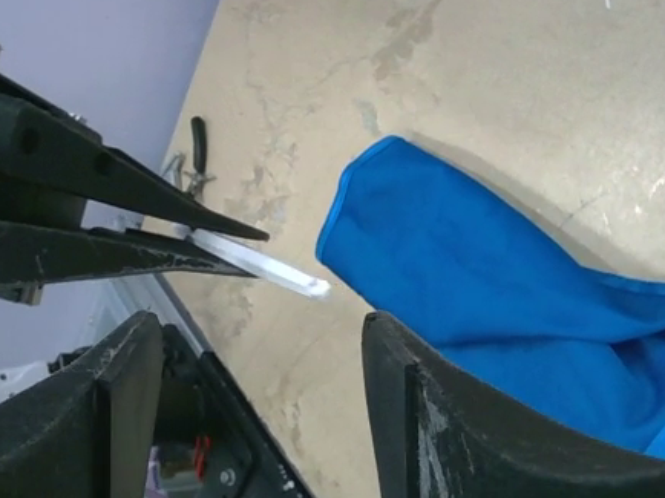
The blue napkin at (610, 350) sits 215 mm from the gripper's fingertips.
